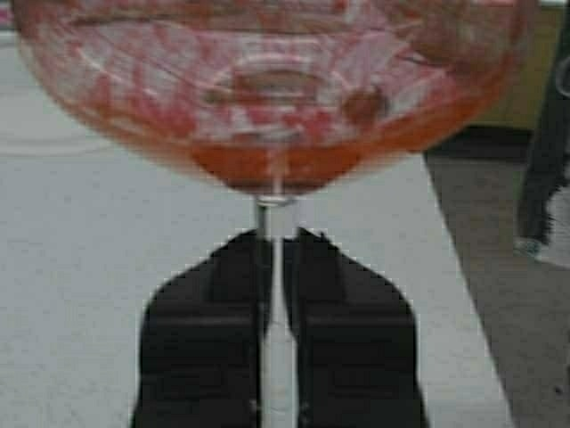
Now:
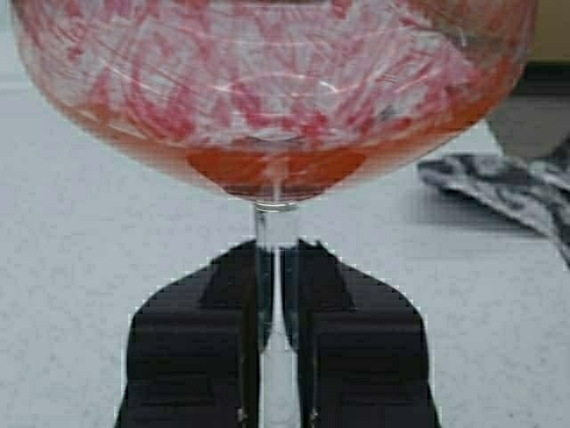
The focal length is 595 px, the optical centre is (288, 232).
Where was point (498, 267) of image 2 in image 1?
[440, 358]
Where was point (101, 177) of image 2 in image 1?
[120, 256]
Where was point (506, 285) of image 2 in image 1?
[444, 374]
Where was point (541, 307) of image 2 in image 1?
[469, 393]
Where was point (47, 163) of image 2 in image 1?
[74, 239]
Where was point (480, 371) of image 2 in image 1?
out of view
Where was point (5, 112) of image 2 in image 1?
[36, 186]
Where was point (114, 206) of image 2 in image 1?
[132, 283]
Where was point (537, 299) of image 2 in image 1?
[467, 386]
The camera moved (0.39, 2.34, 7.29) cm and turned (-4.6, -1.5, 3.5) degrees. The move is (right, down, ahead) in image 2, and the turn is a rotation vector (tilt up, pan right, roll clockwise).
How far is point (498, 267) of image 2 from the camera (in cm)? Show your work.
Same point in image 1: (440, 358)
Lens distortion: small
With the camera's turn undone = (440, 358) rotated by (4.6, 1.5, -3.5) degrees = (461, 300)
Parallax in x = 461 - 498 = -37 px
Pixels from centre = 461 - 288 = 173 px
Depth = (focal length * move right - pixels from centre * move ahead) / parallax = (595 * 0.39 - 173 * 7.29) / (-37) = (232.05 - 1261.17) / (-37) = -1029.12 / (-37) = 27.8 cm
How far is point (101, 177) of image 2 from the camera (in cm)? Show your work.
Same point in image 1: (120, 256)
Lens distortion: small
With the camera's turn undone = (120, 256) rotated by (4.6, 1.5, -3.5) degrees = (137, 218)
Parallax in y = 218 - 177 = 41 px
Pixels from centre = 218 - 232 = -14 px
Depth = (focal length * move down - pixels from centre * move ahead) / parallax = (595 * 2.34 - (-14) * 7.29) / 41 = (1392.3 - (-102.06)) / 41 = 1494.36 / 41 = 36.4 cm
